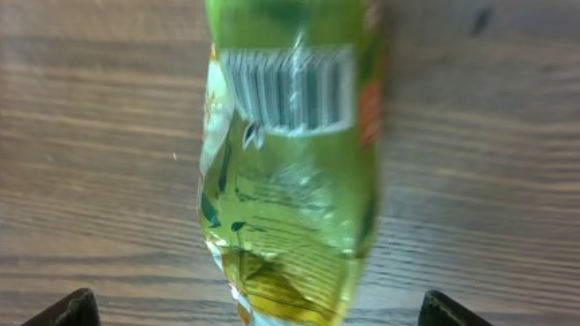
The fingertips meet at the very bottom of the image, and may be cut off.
1. What lateral offset separates the barcode located at [294, 84] from the gripper's fingertips in centimeters? Digits only. Positive means left.
-0.9
2. Please find the distance between the green packet located at [288, 204] and the gripper's fingertips. (in centimeters) Digits only.
3.4
3. Tool tip moves 1 centimetre along its heading. Still short of the barcode located at [294, 84] afterwards? True or false?
true
